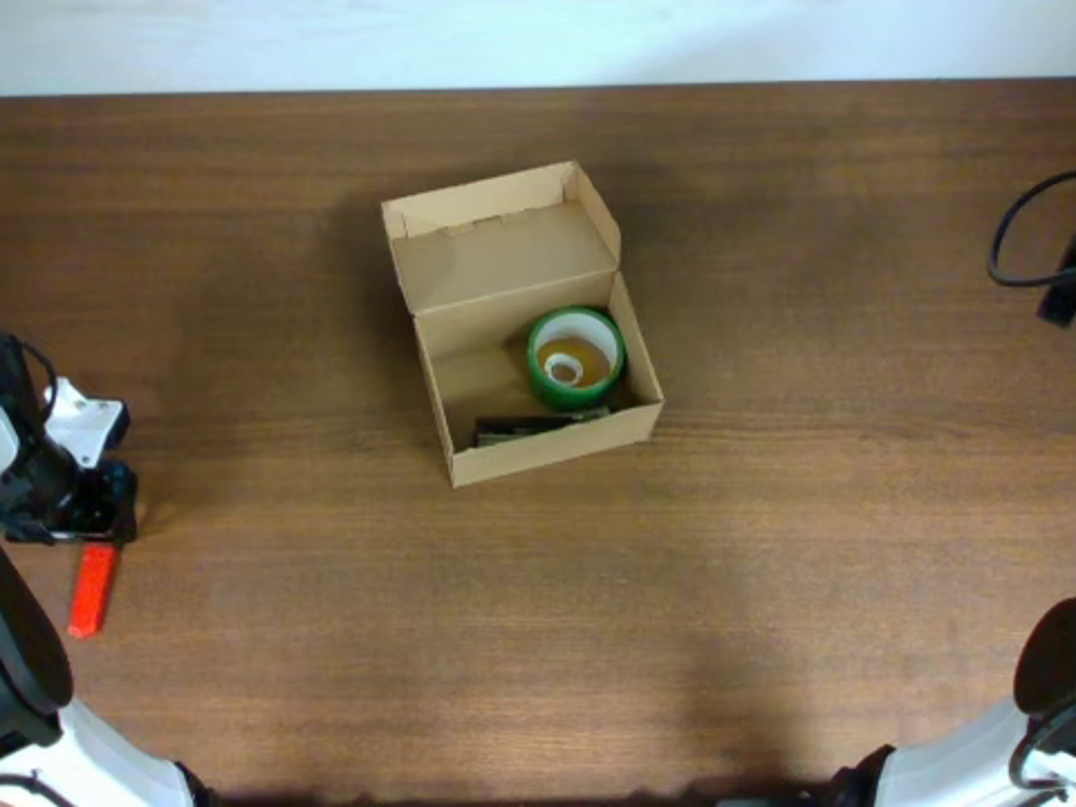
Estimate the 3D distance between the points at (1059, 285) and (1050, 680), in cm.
30.1
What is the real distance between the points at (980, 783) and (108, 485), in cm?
66.0
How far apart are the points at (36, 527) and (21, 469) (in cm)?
10.9
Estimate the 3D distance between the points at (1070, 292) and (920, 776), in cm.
33.1
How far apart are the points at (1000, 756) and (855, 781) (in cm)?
17.4
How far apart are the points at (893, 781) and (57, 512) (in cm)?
63.7
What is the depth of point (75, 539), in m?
0.824
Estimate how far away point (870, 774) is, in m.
0.715
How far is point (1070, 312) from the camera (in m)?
0.680
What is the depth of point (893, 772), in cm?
67.8
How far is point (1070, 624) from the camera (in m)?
0.498
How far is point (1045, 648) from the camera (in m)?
0.512
